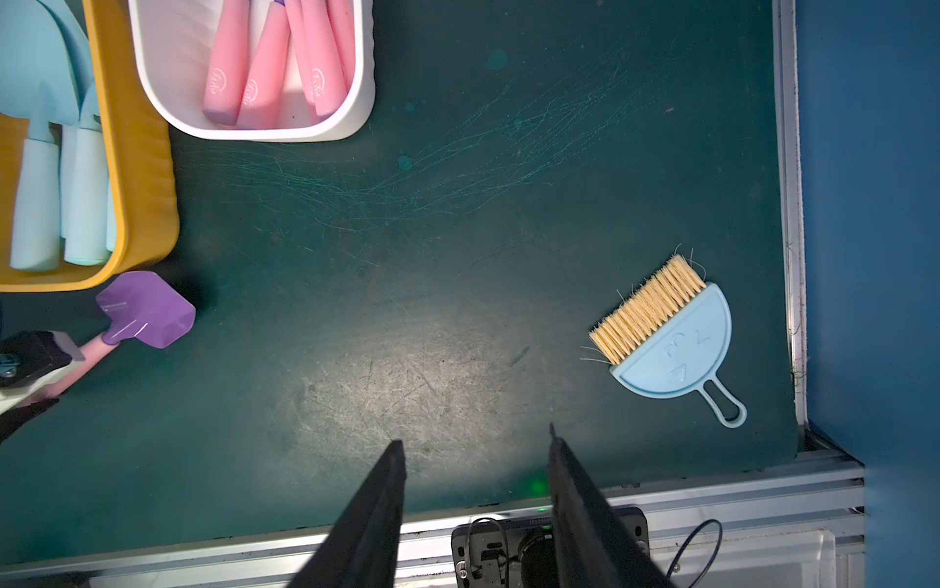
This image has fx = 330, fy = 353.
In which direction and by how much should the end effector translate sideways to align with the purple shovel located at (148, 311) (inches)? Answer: Around 12.1 in to the left.
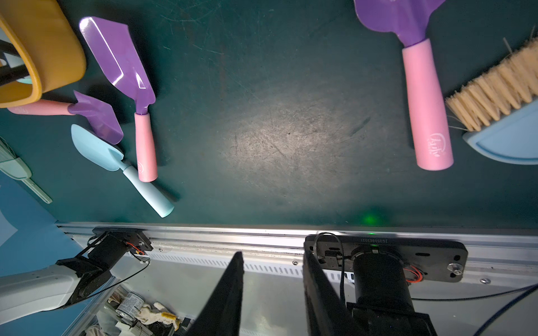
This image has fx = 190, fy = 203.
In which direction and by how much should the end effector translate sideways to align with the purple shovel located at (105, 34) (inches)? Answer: Around 7.1 in to the left.
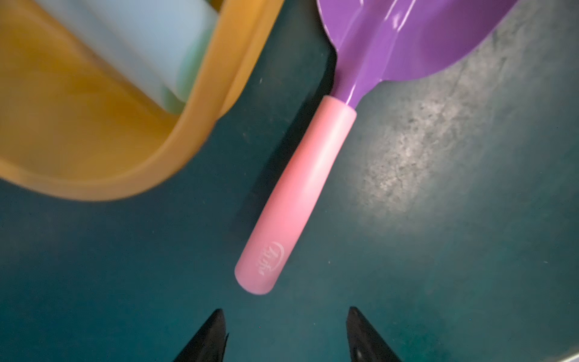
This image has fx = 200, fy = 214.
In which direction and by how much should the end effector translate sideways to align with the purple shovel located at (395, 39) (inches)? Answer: Around 1.7 in to the right.
